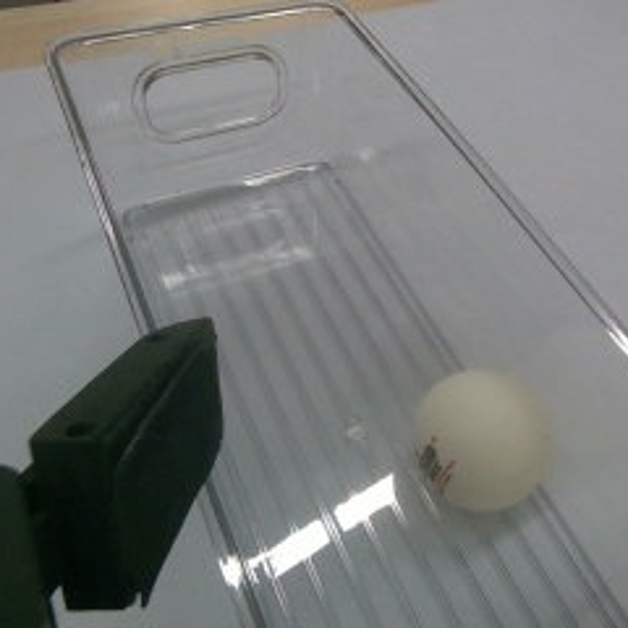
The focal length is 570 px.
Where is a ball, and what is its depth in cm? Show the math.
Position in the image: (480, 435)
Opposite edges: (476, 369), (490, 512)
Span in pixels = sqrt((490 - 476)^2 + (512 - 369)^2) = 144 px
Real span: about 4.0 cm
Distance = focal length * real span / span in pixels = 570 * 4.0 / 144 = 15.8 cm
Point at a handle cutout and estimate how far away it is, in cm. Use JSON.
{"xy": [208, 98], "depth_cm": 27.2}
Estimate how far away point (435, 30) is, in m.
0.332
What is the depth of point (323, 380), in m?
0.196
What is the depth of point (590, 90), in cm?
31.5
